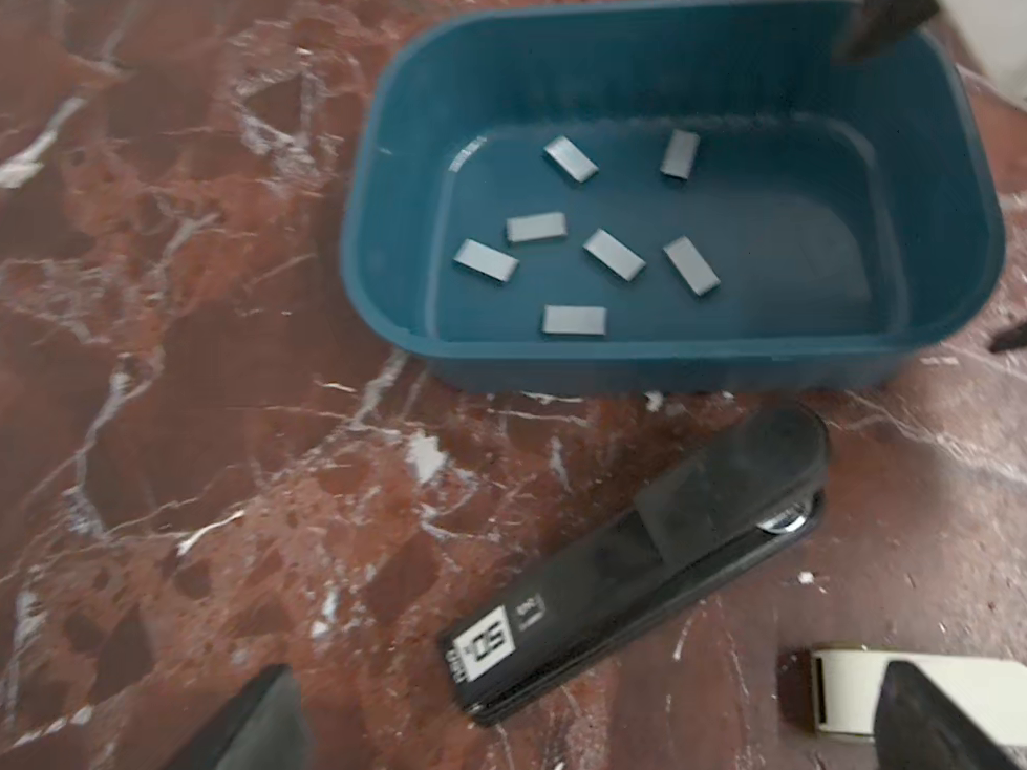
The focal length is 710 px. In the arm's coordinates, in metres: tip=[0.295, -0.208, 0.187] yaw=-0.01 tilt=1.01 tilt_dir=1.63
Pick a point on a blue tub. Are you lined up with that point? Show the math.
Blue tub: at (836, 207)
Going straight down, the gripper lands at: (645, 734)
Offset right in the picture ≈ 0.102 m
Offset up in the picture ≈ 0.203 m
Picture right, in the arm's axes = (cos(yaw), sin(yaw)) = (cos(-0.01), sin(-0.01)) = (1.000, -0.010)
Picture up, in the arm's axes = (-sin(yaw), cos(yaw)) = (0.010, 1.000)
Move = offset right × picture right + offset up × picture up = 0.102 × (1.000, -0.010) + 0.203 × (0.010, 1.000) = (0.104, 0.202) m
Goal = tip + move = (0.295, -0.208) + (0.104, 0.202) = (0.399, -0.006) m
Length of the move = √(0.104² + 0.202²) = 0.227 m
Lined up (within 0.02 m)? 0.227 ≥ 0.02, so no
